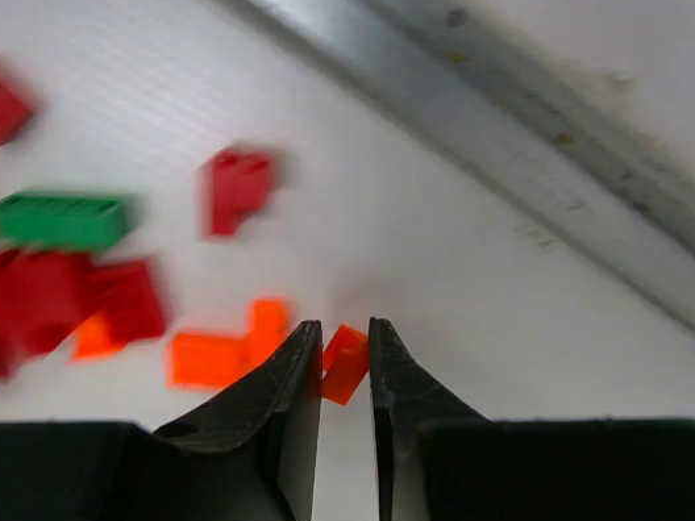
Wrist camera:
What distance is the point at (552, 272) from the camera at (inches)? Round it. 6 inches
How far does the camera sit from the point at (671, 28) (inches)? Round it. 5 inches
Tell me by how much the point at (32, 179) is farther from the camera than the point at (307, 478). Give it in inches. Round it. 2 inches
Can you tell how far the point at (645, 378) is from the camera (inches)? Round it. 7 inches
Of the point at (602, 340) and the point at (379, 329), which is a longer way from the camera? The point at (602, 340)
